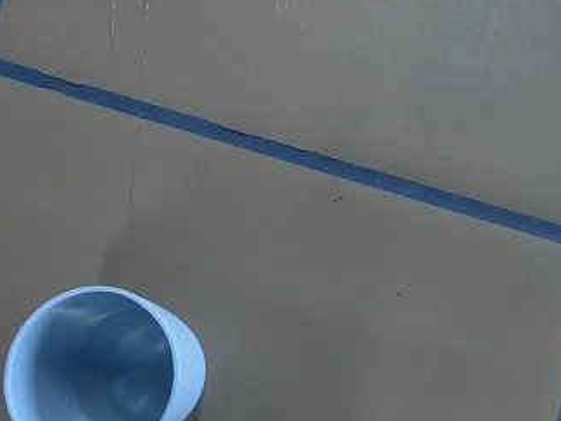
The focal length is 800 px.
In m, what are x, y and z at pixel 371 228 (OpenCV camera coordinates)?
(0.053, 0.010, 0.456)

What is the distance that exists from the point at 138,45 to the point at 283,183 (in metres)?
0.124

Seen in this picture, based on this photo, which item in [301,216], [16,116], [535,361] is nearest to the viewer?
[535,361]

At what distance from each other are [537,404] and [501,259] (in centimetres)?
8.3

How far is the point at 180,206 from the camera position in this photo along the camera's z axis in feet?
1.553

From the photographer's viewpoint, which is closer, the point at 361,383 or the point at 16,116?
the point at 361,383

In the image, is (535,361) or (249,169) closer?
(535,361)

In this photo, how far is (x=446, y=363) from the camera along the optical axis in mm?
437

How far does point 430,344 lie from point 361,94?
0.151 metres

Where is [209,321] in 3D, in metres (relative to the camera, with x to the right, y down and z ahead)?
(-0.040, 0.064, 0.460)

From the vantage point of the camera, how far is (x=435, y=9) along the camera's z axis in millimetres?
474

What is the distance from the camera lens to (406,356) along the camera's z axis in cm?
44.1

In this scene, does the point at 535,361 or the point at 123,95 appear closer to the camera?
the point at 535,361

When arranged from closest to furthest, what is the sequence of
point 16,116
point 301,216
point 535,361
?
point 535,361, point 301,216, point 16,116

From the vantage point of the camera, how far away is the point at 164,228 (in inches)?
18.60

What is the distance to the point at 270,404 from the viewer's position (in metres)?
0.447

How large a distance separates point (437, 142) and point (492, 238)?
0.065m

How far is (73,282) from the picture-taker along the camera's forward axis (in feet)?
1.557

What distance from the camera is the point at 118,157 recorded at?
1.585ft

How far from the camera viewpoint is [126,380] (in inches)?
17.85

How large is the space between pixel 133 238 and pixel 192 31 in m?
0.130

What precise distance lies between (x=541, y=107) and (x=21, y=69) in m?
0.311

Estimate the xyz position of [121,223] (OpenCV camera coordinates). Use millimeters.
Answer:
(-92, 8, 476)
